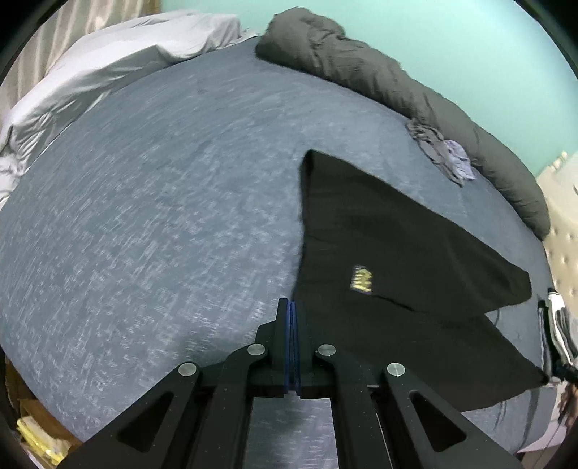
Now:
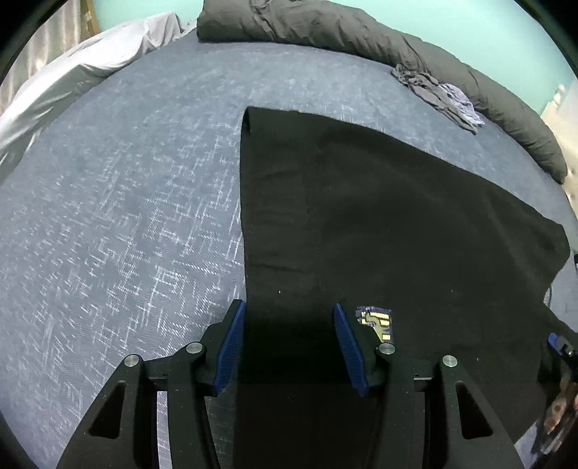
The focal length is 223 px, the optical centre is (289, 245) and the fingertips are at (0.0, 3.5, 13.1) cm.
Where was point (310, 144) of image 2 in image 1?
[344, 185]
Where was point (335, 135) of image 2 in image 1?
[356, 177]
